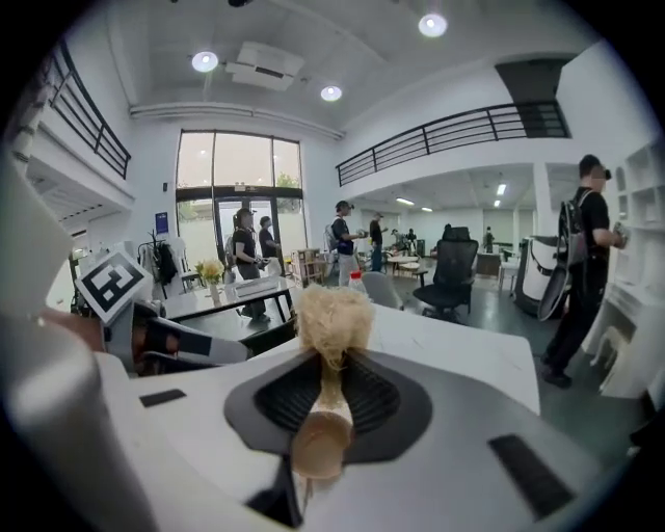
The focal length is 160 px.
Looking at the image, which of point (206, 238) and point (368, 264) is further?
point (368, 264)

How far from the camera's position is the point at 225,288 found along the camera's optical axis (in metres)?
1.213

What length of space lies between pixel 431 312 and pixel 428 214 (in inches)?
225.22

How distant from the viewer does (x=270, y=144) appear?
3.550 metres

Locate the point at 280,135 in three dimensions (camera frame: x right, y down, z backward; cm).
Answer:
(-155.3, -387.3, -355.5)

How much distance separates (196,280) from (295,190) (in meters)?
3.437

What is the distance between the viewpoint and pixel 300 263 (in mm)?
3188

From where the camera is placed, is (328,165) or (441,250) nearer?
(441,250)

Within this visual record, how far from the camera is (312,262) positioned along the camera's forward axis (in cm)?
330.4

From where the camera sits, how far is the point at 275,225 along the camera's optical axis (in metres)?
4.072

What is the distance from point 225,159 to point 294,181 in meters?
1.954

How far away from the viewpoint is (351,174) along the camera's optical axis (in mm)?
4351

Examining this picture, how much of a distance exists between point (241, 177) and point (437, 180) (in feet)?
15.638

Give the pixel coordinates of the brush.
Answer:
(329, 311)

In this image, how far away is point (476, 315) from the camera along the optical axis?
1723 mm

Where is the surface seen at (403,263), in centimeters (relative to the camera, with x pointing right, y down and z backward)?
(123.7, -12.6, -266.2)

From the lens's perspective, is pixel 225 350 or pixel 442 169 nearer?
pixel 225 350

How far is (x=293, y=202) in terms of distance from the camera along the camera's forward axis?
429.0 centimetres
